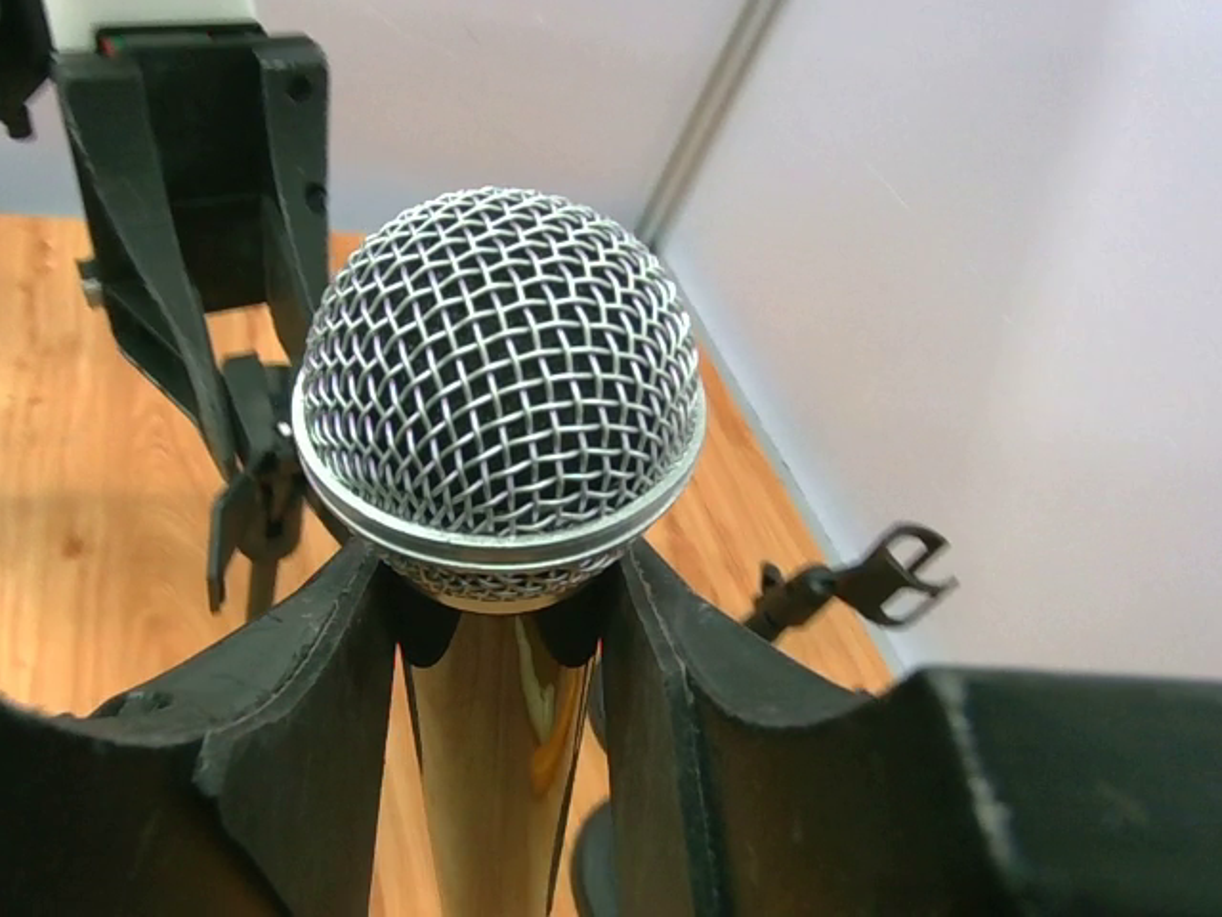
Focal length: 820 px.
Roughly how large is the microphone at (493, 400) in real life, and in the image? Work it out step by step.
Actual span ≈ 4.7 cm
Endpoints: (369, 541), (635, 239)
Span in the image = √((635 - 369)² + (541 - 239)²) = 402 px
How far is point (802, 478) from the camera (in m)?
0.775
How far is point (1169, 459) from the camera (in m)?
0.494
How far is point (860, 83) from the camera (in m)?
0.701
